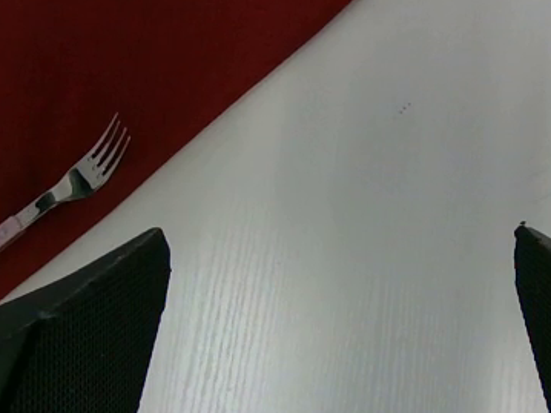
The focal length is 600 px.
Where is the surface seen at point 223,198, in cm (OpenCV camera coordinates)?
(-3.1, -0.5, 37.8)

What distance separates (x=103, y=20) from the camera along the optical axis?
0.416m

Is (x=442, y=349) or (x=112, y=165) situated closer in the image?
(x=442, y=349)

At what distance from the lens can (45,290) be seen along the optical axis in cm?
11.2

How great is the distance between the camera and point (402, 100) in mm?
352

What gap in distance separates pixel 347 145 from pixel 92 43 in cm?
19.1

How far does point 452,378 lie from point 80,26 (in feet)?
1.084

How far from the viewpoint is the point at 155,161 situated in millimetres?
393

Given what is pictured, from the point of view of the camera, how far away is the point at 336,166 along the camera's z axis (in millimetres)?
360

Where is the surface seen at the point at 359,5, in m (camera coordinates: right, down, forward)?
(0.053, -0.127, 0.366)

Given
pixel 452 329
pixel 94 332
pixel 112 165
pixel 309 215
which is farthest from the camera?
pixel 112 165

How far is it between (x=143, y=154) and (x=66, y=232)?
0.070 metres

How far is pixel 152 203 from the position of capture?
0.392 metres

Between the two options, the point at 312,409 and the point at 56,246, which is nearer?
the point at 312,409

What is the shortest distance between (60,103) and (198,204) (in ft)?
0.406

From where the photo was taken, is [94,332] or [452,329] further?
[452,329]

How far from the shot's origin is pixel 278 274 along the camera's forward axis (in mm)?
363

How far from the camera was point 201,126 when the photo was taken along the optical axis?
386 millimetres

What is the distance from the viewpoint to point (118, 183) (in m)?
0.398

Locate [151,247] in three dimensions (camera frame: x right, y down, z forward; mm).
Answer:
(-28, 9, 141)

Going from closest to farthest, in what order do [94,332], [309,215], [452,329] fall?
[94,332]
[452,329]
[309,215]

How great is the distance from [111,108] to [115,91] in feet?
0.038

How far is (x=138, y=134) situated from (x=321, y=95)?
12.2 cm
